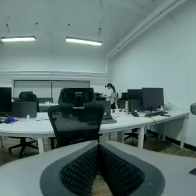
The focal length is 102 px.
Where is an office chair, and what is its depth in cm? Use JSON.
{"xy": [76, 123], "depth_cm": 90.0}
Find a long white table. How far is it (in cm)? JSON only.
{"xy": [9, 127], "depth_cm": 86.4}
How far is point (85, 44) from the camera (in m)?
4.543
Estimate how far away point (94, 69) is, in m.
4.739
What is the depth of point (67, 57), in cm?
436.8
